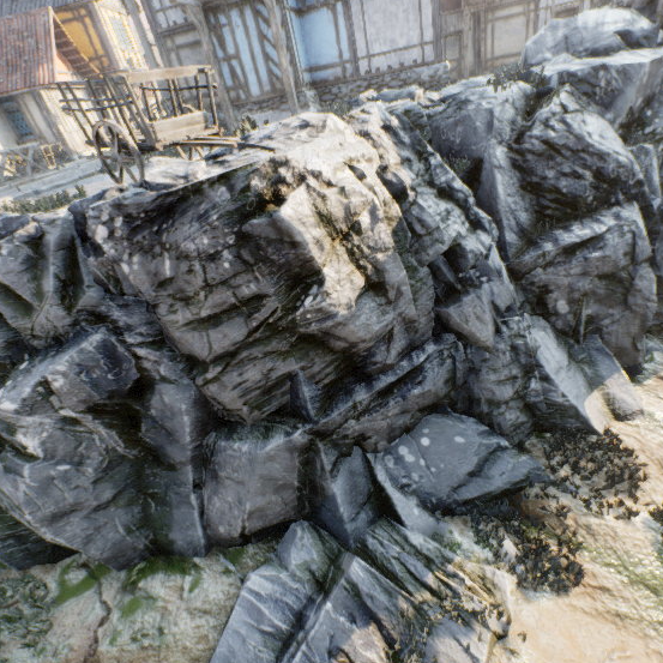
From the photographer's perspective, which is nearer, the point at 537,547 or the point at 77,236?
the point at 77,236

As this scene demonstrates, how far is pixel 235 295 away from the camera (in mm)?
6067

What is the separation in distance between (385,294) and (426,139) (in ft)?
17.0

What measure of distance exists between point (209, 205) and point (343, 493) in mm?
5937

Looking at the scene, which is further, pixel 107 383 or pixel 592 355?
pixel 592 355

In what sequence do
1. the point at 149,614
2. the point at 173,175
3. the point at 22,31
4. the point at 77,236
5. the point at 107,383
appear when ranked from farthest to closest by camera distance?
the point at 22,31
the point at 149,614
the point at 107,383
the point at 77,236
the point at 173,175

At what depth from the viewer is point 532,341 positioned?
891 centimetres

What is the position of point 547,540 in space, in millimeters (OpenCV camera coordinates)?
(4459, 4295, 7660)

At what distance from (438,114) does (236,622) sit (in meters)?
12.3

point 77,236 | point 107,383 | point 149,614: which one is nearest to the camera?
point 77,236

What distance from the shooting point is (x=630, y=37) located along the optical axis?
1216 cm

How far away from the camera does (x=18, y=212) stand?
710 centimetres

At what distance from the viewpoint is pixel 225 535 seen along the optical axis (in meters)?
7.81

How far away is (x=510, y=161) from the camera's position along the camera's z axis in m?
9.36

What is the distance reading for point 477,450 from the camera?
27.6 ft

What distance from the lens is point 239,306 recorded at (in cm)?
621

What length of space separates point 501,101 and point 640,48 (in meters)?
7.72

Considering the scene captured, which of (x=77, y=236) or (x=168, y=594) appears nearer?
(x=77, y=236)

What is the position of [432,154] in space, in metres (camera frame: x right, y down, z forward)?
(2.22, -3.89, 8.30)

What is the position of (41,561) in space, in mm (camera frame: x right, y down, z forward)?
(-6098, 4857, 8457)

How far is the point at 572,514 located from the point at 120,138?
37.9ft

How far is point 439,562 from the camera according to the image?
7.25 meters

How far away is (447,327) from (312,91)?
11.5 meters
